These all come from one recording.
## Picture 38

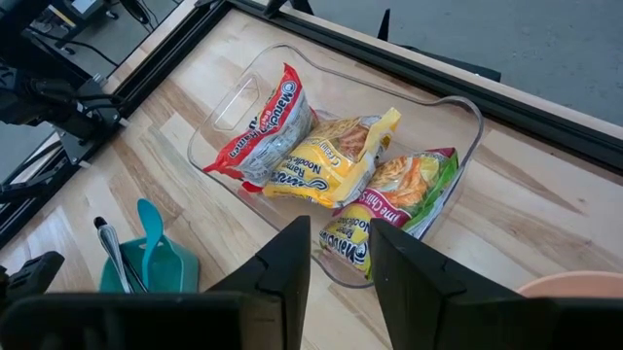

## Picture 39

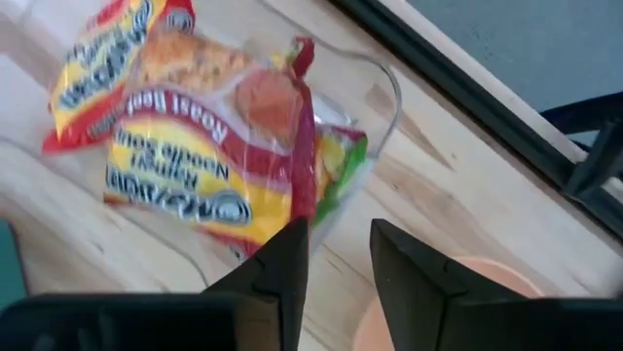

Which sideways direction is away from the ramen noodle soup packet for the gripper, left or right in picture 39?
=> right
